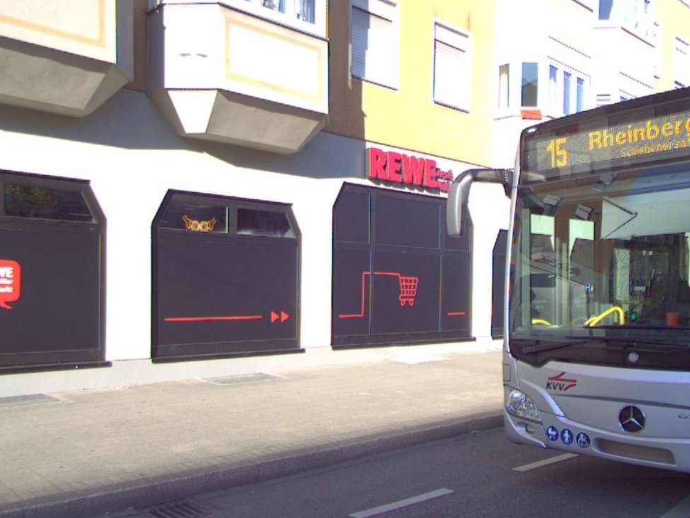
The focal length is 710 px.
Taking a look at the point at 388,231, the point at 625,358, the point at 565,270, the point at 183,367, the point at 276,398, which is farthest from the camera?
the point at 388,231

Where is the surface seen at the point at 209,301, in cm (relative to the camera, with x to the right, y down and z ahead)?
(-212, 64, 1085)

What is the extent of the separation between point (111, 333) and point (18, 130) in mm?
2827

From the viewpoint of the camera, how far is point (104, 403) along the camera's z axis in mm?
8154

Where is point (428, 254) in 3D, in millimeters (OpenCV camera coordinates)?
(1698, -81, 14743)

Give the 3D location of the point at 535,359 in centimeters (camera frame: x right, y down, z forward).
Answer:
(154, 79, 578)

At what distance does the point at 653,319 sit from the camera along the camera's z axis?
5471 millimetres

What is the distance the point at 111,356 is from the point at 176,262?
1651 mm

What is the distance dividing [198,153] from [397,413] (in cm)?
503

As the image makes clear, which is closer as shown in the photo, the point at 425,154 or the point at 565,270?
the point at 565,270

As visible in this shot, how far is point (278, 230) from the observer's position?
41.1 feet

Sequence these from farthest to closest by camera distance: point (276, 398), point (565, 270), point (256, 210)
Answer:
point (256, 210)
point (276, 398)
point (565, 270)

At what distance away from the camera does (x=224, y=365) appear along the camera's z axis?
11.0m

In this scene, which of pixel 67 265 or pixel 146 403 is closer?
pixel 146 403

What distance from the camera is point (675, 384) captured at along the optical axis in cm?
488

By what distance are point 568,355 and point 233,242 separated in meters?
6.72

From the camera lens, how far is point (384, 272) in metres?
13.7

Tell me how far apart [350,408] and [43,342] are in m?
4.13

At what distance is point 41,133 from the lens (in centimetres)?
902

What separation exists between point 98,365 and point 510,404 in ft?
19.4

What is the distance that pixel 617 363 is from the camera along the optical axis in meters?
5.22

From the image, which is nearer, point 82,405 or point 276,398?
point 82,405

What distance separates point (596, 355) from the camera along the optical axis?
5416 millimetres
